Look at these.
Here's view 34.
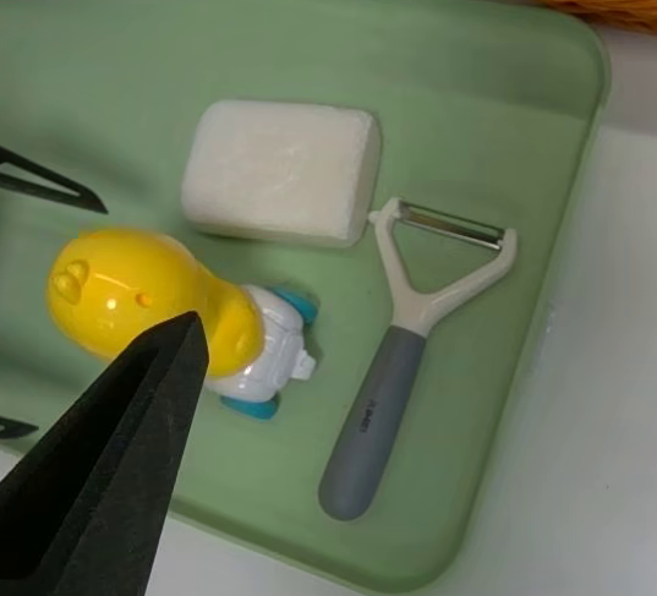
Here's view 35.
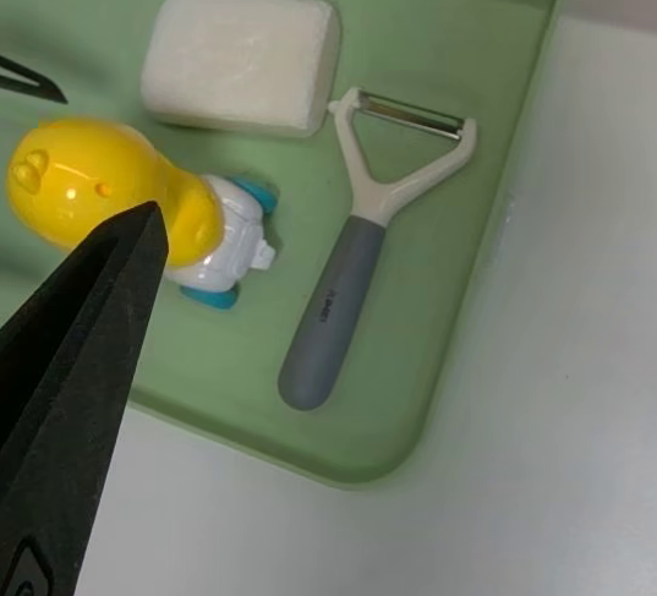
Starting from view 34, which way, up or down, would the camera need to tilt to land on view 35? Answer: down
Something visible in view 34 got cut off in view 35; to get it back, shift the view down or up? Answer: up
